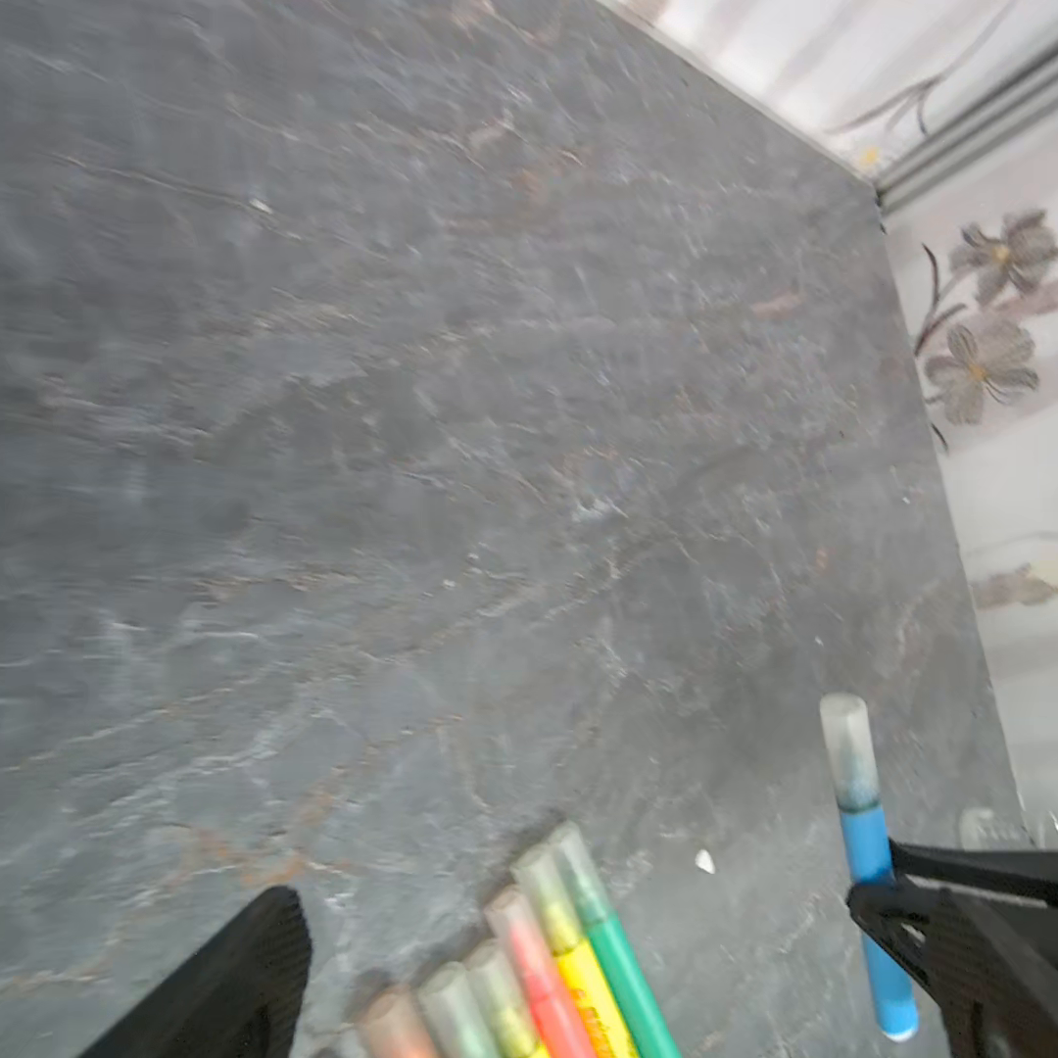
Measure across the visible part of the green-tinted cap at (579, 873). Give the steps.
Physical span ≈ 3.9 cm
Opposite edges: (558, 828), (603, 922)
Apparent span = √((603 − 558)² + (922 − 828)²) = 104 px
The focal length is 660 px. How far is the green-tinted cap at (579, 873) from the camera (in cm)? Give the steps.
Depth = focal length × physical span ÷ apparent span = 660 × 3.9 ÷ 104 = 24.8 cm
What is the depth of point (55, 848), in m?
0.169
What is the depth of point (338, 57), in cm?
27.5
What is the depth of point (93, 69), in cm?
21.2
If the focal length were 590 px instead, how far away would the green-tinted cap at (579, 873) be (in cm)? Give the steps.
Depth = focal length × physical span ÷ apparent span = 590 × 3.9 ÷ 104 = 22.1 cm
